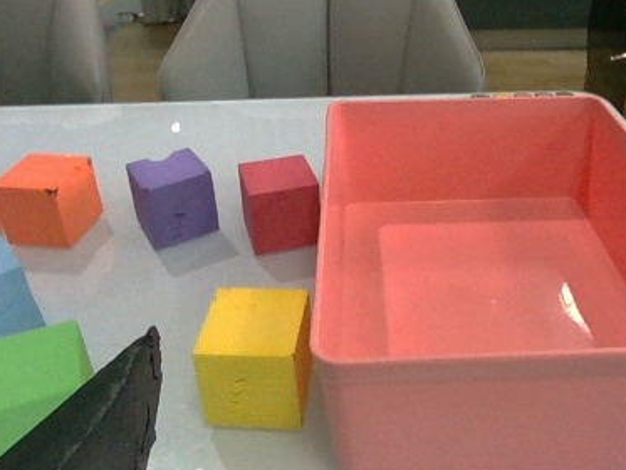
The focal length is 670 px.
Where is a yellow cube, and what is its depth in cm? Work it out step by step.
Position in the image: (254, 358)
Edge pixels: (252, 287), (252, 428)
Span in pixels = 428 - 287 = 141 px
True span ≈ 8.6 cm
Depth = focal length · true span / span in pixels = 670 · 8.6 / 141 = 40.9 cm
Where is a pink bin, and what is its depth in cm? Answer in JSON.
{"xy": [539, 430], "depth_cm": 34.8}
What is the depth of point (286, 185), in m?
0.555
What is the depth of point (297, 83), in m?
1.102
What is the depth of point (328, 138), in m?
0.530
